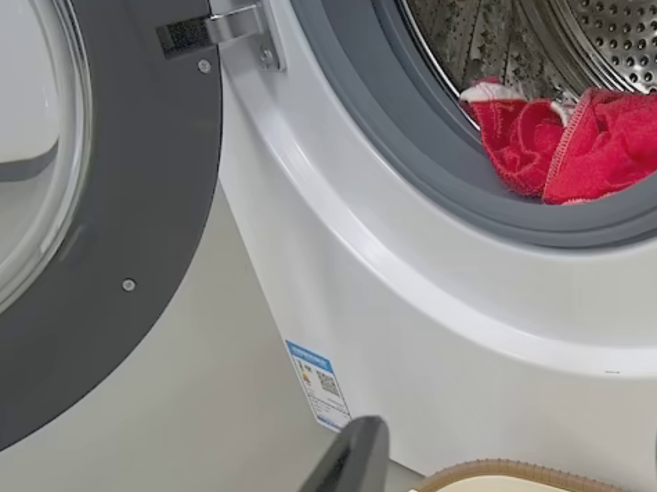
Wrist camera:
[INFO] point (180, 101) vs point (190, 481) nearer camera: Point (180, 101).
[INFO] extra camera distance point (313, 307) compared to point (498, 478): 15.4 centimeters.
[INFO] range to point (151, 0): 48.2 centimeters.
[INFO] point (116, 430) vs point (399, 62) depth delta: 38.6 centimeters.
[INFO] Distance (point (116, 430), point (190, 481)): 16.5 centimeters.
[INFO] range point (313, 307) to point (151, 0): 26.0 centimeters.
